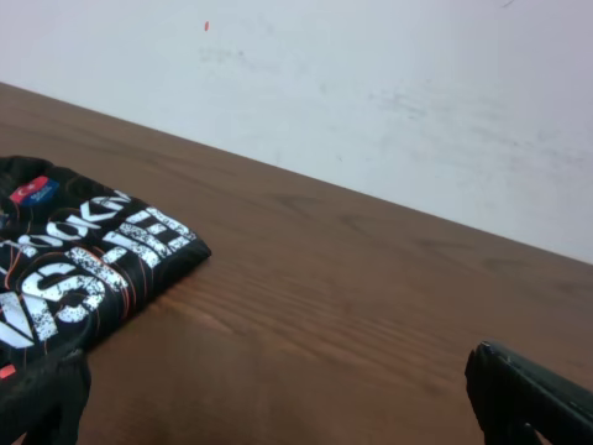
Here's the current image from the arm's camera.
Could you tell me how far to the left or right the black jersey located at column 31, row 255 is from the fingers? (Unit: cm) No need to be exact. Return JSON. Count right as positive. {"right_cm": -18}
